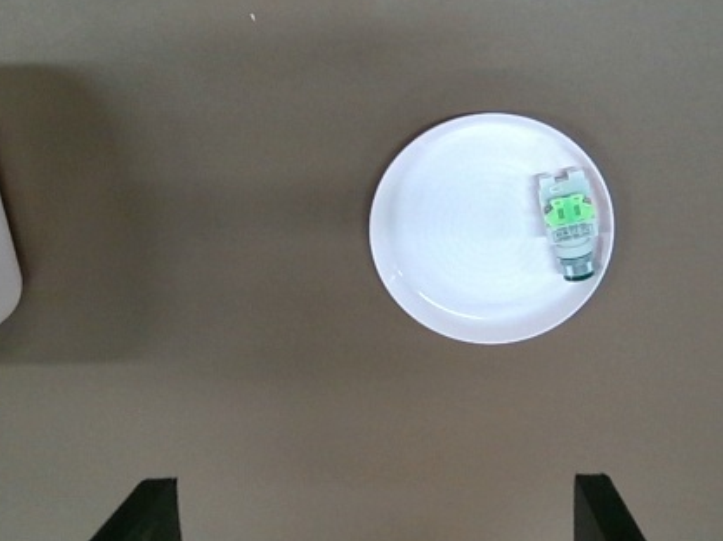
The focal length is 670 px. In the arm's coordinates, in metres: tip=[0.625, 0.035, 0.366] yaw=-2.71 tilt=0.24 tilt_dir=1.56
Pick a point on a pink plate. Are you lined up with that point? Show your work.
Pink plate: pixel (455, 252)
Where the gripper would land: (451, 166)
Error right in the image ≈ 0.003 m
Error up in the image ≈ -0.068 m
Image right, in the arm's axes = (cos(yaw), sin(yaw)) = (cos(-2.71), sin(-2.71)) = (-0.908, -0.418)
Image up, in the arm's axes = (-sin(yaw), cos(yaw)) = (0.418, -0.908)
Move = error right × image right + error up × image up = 0.003 × (-0.908, -0.418) + (-0.068) × (0.418, -0.908) = (-0.031, 0.060) m
Goal = tip + move = (0.625, 0.035) + (-0.031, 0.060) = (0.594, 0.095) m
Distance to move = √((-0.031)² + 0.060²) = 0.068 m
Lined up (within 0.02 m)? 0.068 ≥ 0.02, so no
